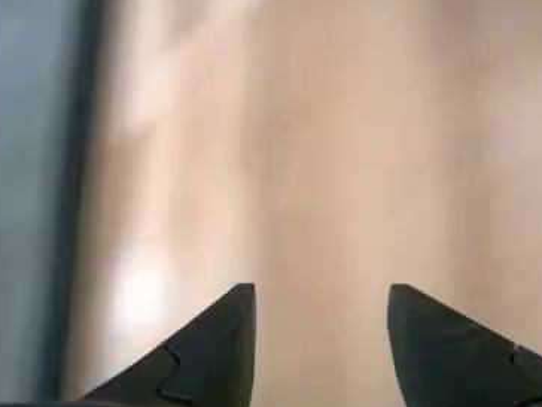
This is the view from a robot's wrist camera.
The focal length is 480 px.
The depth of the surface at [448, 115] is twenty-two centimetres.
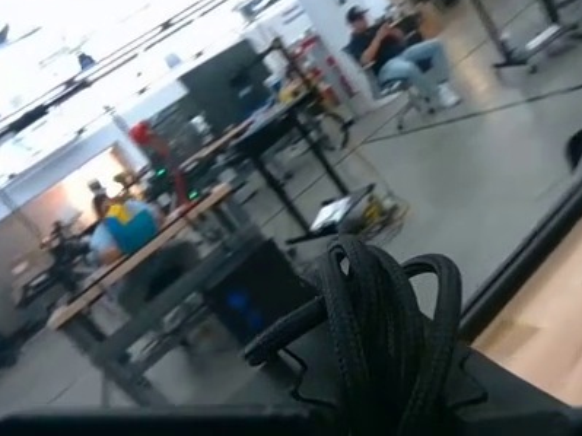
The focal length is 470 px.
The depth of the surface at [66, 92] is three hundred seventy-four centimetres.
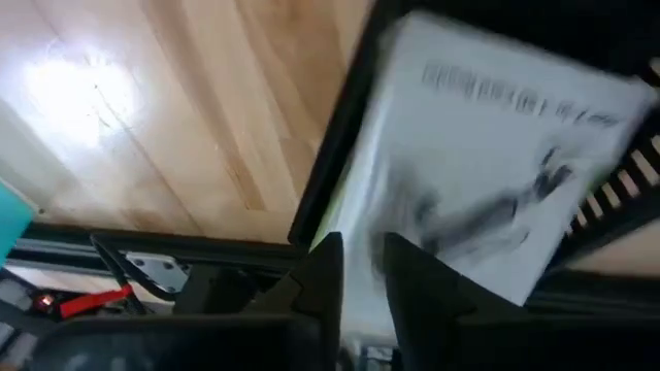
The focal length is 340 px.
The depth of the surface at [239, 238] is twenty-nine centimetres.
